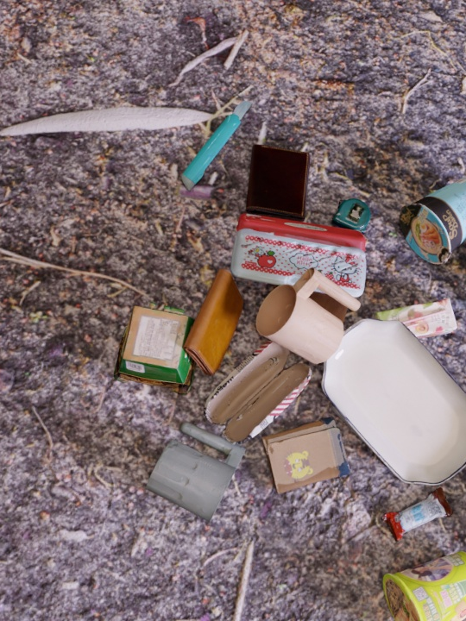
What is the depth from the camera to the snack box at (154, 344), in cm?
114.3
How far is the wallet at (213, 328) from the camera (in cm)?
116.1
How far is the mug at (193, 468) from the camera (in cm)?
113.3
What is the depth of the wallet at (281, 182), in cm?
126.4
